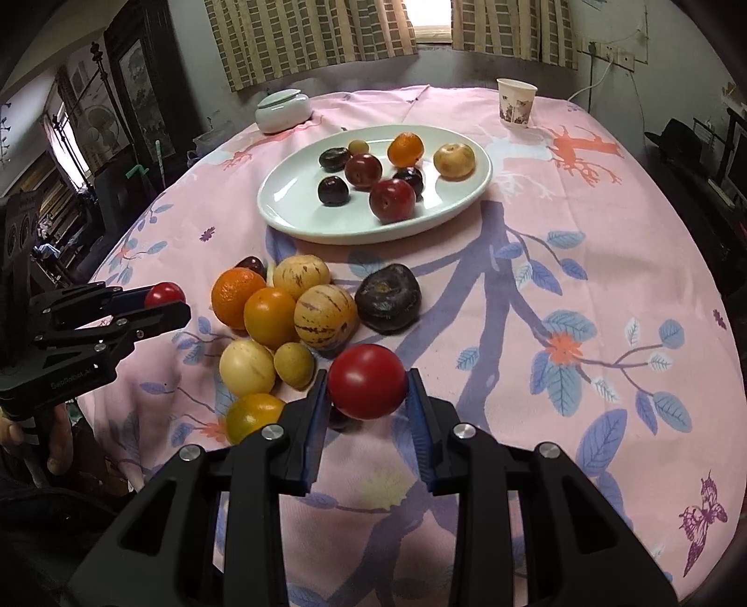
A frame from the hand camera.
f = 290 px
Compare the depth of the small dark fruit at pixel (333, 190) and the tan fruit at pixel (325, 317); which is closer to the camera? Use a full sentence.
Checking the small dark fruit at pixel (333, 190) against the tan fruit at pixel (325, 317), the one with less depth is the tan fruit.
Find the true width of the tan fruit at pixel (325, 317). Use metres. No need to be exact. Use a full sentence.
Side to side, the width of the tan fruit at pixel (325, 317) is about 0.04 m.
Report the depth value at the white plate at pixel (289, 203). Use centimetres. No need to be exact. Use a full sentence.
The white plate at pixel (289, 203) appears at a camera distance of 30 cm.
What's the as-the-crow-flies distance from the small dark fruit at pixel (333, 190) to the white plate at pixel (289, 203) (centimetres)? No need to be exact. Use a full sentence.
A string stretched from the small dark fruit at pixel (333, 190) to the white plate at pixel (289, 203) would measure 6 cm.
